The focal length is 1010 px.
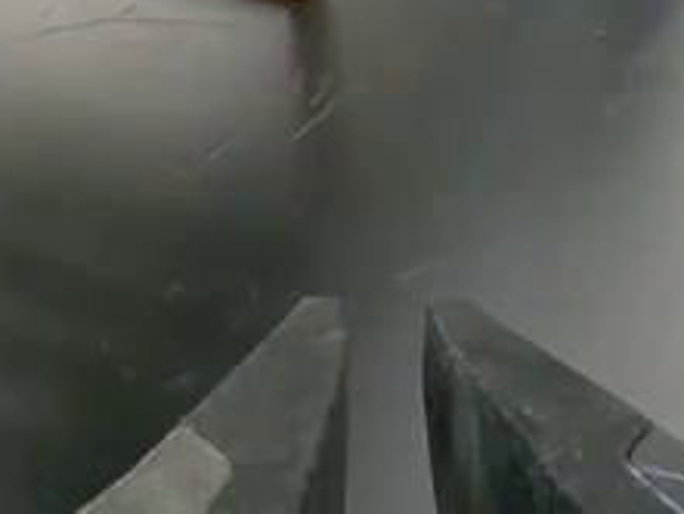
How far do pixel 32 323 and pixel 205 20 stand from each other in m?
0.15

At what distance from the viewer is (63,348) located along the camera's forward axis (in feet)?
1.06

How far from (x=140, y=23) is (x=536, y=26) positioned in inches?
6.29

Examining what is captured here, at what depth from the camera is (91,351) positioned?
322 mm

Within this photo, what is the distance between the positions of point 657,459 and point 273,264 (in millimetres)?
267

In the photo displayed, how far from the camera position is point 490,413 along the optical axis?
3.21 inches

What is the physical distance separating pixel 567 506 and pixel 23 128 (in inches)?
13.68

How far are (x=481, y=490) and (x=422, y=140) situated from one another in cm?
27.8

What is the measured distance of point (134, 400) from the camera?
0.31m

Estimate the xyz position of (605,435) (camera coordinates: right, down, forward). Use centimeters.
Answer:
(1.9, 1.3, 7.4)

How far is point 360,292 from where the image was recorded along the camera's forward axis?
1.065 feet

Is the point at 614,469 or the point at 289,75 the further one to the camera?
the point at 289,75

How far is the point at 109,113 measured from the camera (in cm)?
37.9

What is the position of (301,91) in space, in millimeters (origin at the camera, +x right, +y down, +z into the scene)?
(-16, -63, 375)

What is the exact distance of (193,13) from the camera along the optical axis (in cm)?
40.6

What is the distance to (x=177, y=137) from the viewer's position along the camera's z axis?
368 mm

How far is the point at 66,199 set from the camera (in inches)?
14.06

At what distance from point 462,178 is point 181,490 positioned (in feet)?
0.95

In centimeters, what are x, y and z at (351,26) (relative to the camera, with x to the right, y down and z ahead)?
(0.3, -9.2, 39.2)
